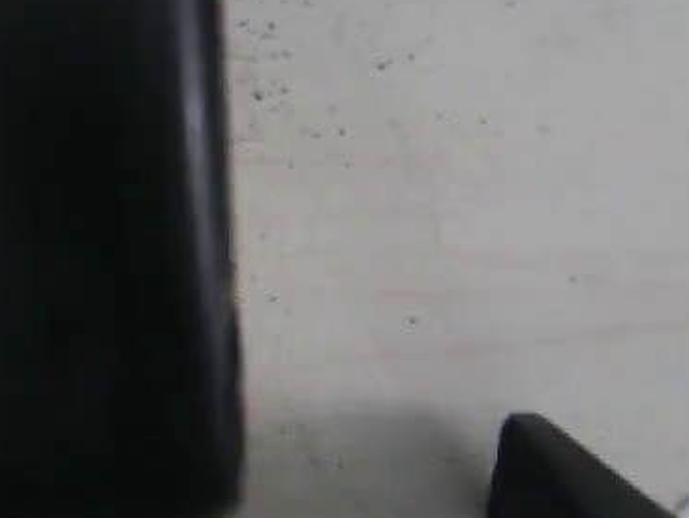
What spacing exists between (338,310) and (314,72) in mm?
34

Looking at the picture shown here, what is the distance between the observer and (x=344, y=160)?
13.0 cm

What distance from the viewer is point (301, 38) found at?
12.8 cm

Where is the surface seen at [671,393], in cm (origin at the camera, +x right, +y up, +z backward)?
(4.5, -1.8, -13.4)

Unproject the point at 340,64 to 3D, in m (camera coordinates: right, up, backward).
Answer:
(-0.001, 0.027, -0.128)

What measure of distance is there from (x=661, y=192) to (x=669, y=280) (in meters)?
0.01

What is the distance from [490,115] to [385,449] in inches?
1.95

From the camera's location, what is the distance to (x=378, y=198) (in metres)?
0.13

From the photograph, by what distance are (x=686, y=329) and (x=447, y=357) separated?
3.2cm

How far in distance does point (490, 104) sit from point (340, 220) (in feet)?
0.09

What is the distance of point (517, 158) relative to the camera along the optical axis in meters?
0.13

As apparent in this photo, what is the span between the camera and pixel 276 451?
135 millimetres

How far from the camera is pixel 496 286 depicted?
0.433ft

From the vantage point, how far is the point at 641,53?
0.13 metres

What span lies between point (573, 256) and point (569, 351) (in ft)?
0.04

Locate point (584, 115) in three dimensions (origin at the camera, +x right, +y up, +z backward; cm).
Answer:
(3.2, 2.0, -12.9)

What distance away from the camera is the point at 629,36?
128 mm

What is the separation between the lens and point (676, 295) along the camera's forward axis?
0.13 meters
